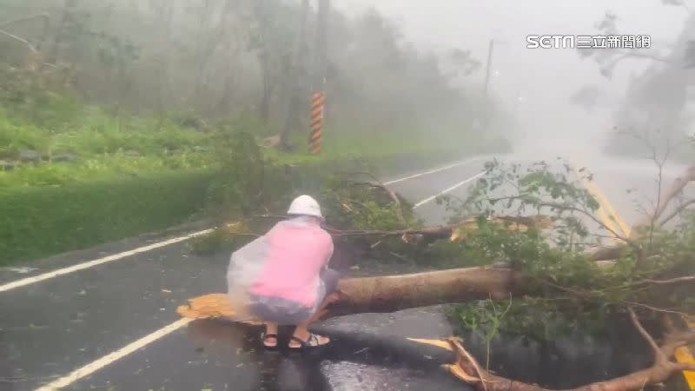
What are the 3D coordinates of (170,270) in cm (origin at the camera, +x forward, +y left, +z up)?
(721, 187, -79)

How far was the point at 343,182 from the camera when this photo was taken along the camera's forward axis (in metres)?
8.79

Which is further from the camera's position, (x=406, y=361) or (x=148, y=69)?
(x=148, y=69)

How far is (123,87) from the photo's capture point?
18172 millimetres

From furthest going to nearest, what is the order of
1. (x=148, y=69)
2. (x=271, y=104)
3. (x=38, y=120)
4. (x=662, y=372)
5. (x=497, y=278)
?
(x=271, y=104)
(x=148, y=69)
(x=38, y=120)
(x=497, y=278)
(x=662, y=372)

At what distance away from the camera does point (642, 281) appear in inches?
205

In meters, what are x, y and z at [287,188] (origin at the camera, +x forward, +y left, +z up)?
(10.62, 0.93, 0.10)

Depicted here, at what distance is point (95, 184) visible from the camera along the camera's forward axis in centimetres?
844

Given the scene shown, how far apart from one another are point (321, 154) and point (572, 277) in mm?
14202

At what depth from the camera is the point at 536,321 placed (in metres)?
5.42

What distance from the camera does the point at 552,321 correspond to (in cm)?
541

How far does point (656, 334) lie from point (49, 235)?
6136 mm

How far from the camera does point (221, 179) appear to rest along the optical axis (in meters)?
9.52

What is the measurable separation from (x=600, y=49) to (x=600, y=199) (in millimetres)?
9839

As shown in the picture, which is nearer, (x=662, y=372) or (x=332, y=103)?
(x=662, y=372)

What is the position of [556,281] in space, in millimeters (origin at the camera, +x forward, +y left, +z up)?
(5199, -1592, -652)

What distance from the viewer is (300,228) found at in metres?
5.04

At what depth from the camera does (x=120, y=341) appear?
16.5 ft

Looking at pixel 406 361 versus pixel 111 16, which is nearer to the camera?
pixel 406 361

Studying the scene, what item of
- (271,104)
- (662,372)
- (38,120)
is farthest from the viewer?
(271,104)

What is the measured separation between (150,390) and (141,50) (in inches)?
652

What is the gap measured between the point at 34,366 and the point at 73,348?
371mm

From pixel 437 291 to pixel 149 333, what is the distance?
2.29 m
